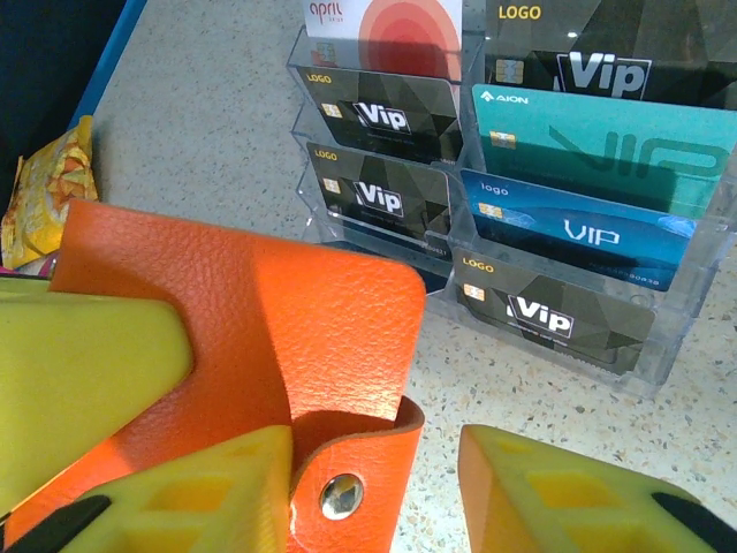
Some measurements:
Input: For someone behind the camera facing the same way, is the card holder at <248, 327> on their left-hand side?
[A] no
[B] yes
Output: [B] yes
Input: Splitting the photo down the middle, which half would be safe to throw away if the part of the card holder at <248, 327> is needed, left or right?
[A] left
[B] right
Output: [B] right
